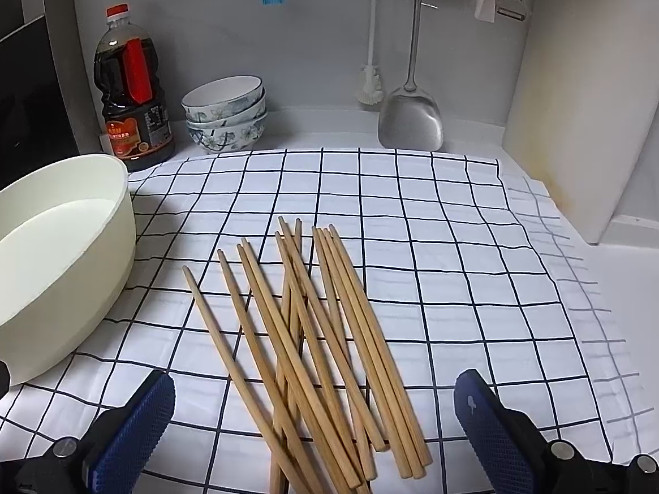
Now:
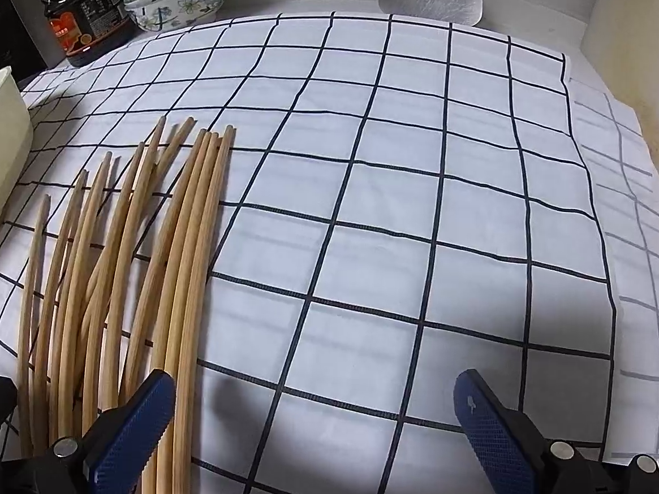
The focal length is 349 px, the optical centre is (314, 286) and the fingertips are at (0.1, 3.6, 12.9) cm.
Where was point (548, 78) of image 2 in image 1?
[490, 177]
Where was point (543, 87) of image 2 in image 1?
[488, 185]
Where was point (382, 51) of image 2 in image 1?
[396, 175]
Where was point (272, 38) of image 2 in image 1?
[323, 166]
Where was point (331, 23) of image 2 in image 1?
[359, 156]
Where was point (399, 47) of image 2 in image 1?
[405, 172]
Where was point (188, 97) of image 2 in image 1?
[281, 205]
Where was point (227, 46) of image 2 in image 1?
[291, 170]
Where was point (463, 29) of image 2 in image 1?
[438, 155]
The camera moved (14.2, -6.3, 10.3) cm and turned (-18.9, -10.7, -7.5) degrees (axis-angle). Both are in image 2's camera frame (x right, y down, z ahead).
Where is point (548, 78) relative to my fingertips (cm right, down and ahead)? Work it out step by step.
Same point in image 1: (490, 177)
Lens distortion: too large to triangulate
Depth by eye ≈ 18.1 cm
Right of the camera ≈ 17.5 cm
Down from the camera ≈ -15.5 cm
From the fingertips = (right, down, depth) - fingertips = (17.5, -15.5, 18.1) - (0.1, 3.6, 12.9) = (17.4, -19.1, 5.2) cm
Would closing now pinch that exact spot? no
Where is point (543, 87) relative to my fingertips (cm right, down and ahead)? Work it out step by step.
Same point in image 1: (488, 185)
Lens distortion: too large to triangulate
Depth by eye ≈ 18.1 cm
Right of the camera ≈ 16.5 cm
Down from the camera ≈ -14.4 cm
From the fingertips = (right, down, depth) - fingertips = (16.5, -14.4, 18.1) - (0.1, 3.6, 12.9) = (16.4, -18.0, 5.2) cm
Would closing now pinch that exact spot? no
